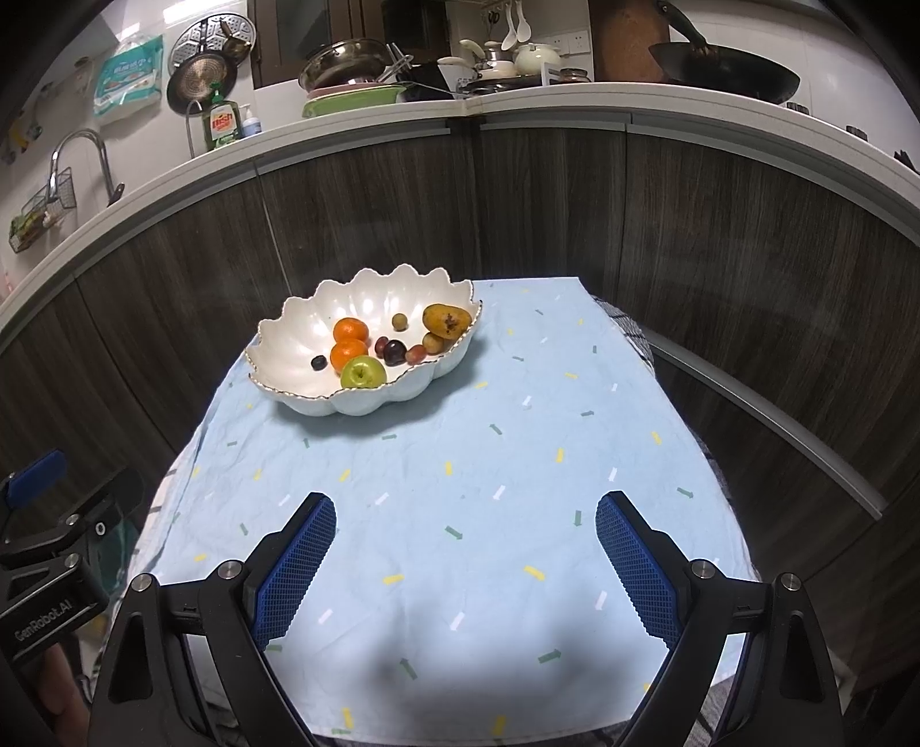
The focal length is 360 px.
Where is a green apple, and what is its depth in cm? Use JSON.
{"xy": [362, 372], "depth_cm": 34.0}
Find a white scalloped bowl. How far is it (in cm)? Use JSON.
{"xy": [286, 346], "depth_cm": 42.1}
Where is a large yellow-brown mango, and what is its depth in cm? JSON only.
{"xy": [448, 322], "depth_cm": 37.1}
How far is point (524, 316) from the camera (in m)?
0.478
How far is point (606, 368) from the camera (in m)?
0.374
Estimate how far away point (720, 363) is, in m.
0.415
